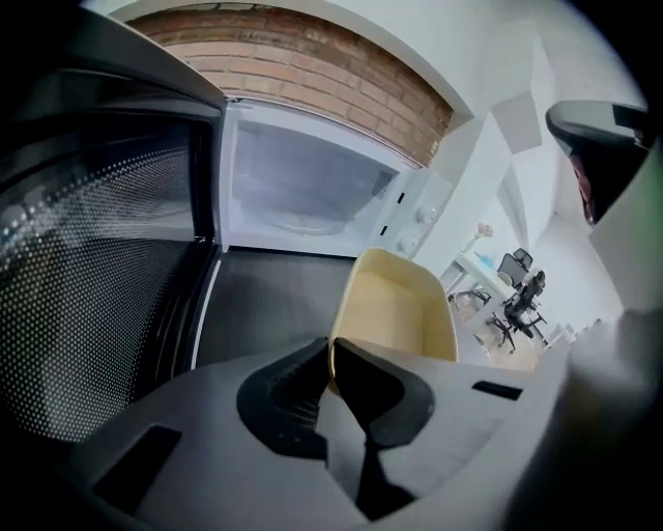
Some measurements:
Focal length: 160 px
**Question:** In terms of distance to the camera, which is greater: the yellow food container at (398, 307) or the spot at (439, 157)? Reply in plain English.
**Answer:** The spot at (439, 157), by depth.

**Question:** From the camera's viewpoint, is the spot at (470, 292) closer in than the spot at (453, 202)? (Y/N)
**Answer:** N

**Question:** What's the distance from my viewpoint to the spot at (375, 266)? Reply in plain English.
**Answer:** Close to 181 mm.

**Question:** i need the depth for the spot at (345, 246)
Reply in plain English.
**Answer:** That's 348 mm.

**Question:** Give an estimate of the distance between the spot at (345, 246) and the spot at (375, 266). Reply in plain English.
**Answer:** It comes to 173 mm.

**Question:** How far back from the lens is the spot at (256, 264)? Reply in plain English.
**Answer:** Its depth is about 267 mm.

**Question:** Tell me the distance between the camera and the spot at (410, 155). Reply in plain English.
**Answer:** Around 577 mm.

